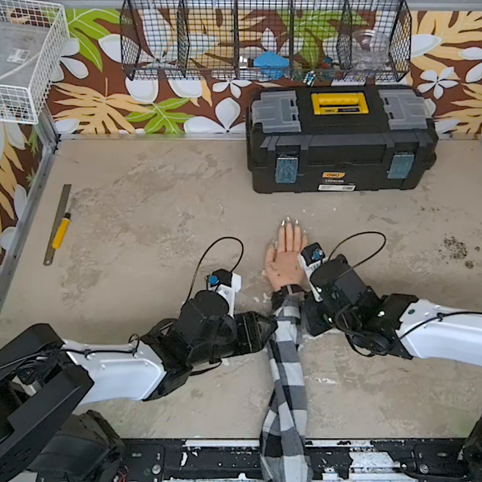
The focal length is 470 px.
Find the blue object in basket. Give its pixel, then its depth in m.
(267, 62), 0.961 m
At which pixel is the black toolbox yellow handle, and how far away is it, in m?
(299, 138), 0.985 m
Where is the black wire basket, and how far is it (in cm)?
(238, 28), 99.3 cm
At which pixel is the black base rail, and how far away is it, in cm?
(437, 465), 76.2 cm
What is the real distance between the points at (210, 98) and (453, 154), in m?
0.656
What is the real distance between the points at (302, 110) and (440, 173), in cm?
40.1
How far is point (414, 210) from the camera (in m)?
1.091
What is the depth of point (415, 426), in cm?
80.2
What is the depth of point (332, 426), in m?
0.805
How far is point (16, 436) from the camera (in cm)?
42.7
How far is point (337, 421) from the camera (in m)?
0.809
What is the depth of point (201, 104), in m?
1.195
